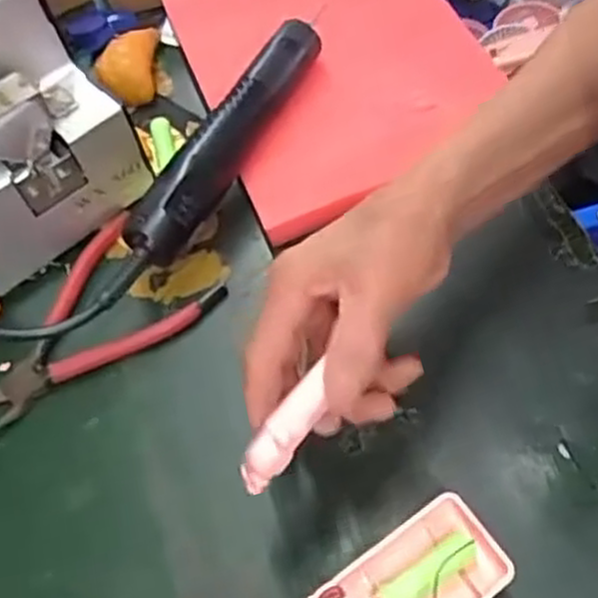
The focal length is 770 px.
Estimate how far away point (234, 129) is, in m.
0.481
